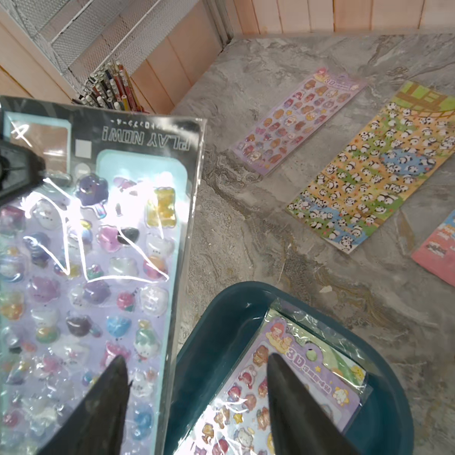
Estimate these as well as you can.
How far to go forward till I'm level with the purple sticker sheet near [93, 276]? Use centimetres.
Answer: Depth-wise, along the approach, the purple sticker sheet near [93, 276] lies in front of the fingers by 3.4 centimetres.
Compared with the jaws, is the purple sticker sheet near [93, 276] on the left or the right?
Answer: To line up with the purple sticker sheet near [93, 276], the gripper must shift left.
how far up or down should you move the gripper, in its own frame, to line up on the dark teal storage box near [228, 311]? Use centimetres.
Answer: The up/down move of the end effector in its own frame that lines it up with the dark teal storage box near [228, 311] is 10.7 centimetres down.
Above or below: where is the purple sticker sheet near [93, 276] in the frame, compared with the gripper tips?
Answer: The purple sticker sheet near [93, 276] appears above the gripper tips in the frame.
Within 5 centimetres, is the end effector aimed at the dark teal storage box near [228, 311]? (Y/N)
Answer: N
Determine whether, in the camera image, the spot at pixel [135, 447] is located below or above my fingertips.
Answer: The spot at pixel [135, 447] appears below the fingertips in the camera image.
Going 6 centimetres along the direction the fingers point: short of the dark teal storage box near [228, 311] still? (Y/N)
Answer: Y
